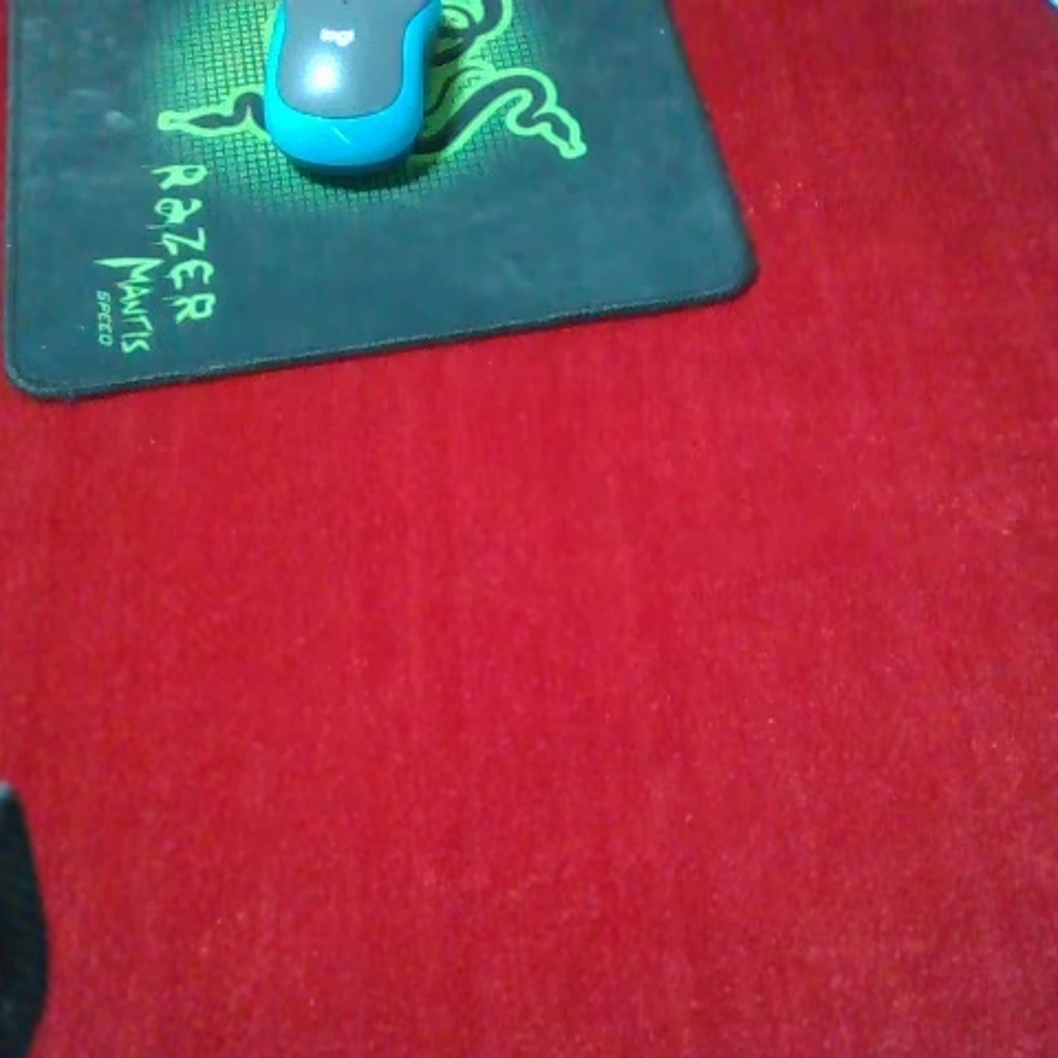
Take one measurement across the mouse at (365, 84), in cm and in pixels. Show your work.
Real span ~ 5.3 cm
Endpoints: (265, 79), (423, 88)
Apparent span = sqrt((423 - 265)**2 + (88 - 79)**2) = 158 px
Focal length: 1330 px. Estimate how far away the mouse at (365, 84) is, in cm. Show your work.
Distance from the camera = focal length * real span / apparent span = 1330 * 5.3 / 158 = 44.6 cm
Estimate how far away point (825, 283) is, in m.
0.45
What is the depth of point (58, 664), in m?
0.38
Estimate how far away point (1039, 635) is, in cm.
38.6
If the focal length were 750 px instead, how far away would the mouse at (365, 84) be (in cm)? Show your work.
Distance from the camera = focal length * real span / apparent span = 750 * 5.3 / 158 = 25.2 cm
